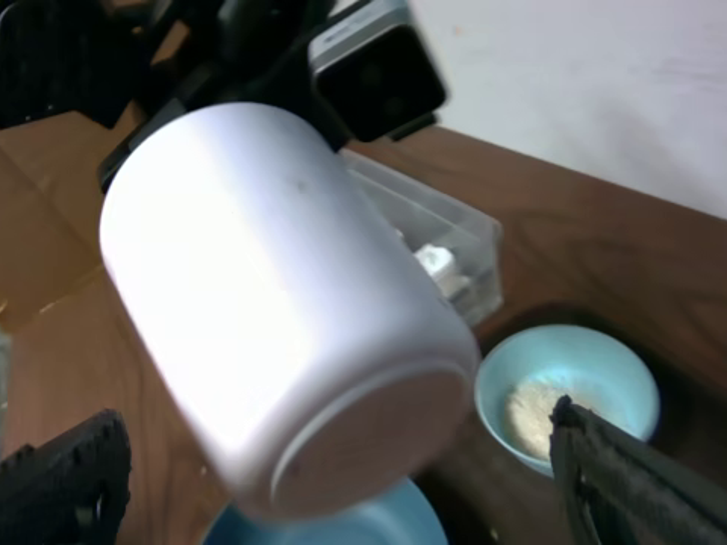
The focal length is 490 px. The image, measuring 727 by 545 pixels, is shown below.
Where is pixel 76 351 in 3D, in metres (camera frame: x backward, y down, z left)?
(-0.716, 0.121, 0.437)

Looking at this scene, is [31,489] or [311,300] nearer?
[31,489]

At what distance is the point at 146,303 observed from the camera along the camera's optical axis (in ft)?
0.338

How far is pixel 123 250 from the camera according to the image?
110 millimetres

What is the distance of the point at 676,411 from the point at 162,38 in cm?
41.8

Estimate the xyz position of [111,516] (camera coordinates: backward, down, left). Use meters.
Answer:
(-0.087, 0.045, 0.046)

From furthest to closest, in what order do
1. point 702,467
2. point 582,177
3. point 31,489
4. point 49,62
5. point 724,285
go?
point 582,177, point 724,285, point 702,467, point 49,62, point 31,489

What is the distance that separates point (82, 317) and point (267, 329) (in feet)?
2.726

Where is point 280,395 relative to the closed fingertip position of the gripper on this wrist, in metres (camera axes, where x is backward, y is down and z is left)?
(0.009, -0.013, 0.008)

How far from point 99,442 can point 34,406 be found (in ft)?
2.394

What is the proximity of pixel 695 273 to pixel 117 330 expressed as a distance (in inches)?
28.68

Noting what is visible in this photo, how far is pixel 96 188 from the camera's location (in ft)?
2.651

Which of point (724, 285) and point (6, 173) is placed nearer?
point (724, 285)

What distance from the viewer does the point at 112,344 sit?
2.294 feet

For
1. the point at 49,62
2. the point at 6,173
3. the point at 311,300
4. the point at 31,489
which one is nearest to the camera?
the point at 31,489

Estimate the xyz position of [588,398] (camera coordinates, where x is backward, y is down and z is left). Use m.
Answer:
(-0.399, 0.100, -0.176)

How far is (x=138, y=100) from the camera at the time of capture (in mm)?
215

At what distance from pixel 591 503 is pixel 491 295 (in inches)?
16.08

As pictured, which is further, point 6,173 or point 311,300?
point 6,173

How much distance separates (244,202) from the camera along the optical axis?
10.3 cm

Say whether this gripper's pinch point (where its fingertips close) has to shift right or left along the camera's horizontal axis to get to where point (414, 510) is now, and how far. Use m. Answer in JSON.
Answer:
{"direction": "right", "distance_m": 0.042}

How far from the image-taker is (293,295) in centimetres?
9.2

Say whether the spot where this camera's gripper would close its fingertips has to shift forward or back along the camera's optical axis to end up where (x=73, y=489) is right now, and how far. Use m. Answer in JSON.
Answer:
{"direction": "back", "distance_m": 0.021}

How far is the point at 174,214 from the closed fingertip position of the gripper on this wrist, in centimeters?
5.9

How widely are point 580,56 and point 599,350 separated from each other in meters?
0.309

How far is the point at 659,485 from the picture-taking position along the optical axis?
0.239ft

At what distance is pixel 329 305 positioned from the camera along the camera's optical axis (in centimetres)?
9.1
